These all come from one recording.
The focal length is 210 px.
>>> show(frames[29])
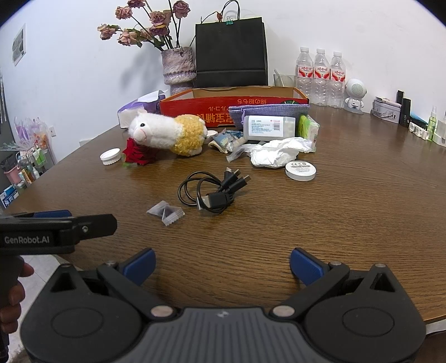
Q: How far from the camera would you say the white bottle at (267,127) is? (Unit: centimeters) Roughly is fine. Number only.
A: 30
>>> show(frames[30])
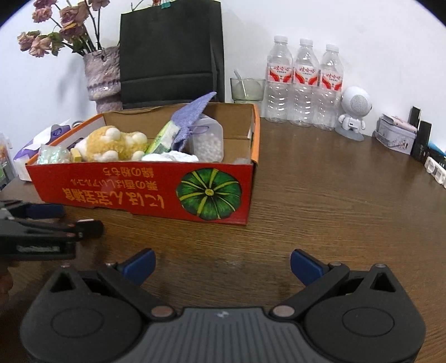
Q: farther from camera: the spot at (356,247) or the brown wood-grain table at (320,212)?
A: brown wood-grain table at (320,212)
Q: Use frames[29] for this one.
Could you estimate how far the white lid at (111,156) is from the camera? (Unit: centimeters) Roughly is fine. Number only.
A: 33
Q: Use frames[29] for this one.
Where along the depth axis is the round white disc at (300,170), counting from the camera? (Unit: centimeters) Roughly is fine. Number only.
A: 24
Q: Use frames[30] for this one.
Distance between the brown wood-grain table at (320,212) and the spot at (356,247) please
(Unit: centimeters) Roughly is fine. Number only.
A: 6
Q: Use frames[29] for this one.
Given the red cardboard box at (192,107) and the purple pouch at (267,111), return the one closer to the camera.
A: purple pouch
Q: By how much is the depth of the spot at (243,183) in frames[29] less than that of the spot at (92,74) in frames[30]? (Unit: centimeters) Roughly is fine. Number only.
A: 18
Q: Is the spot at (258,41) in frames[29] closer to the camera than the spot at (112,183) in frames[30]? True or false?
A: False
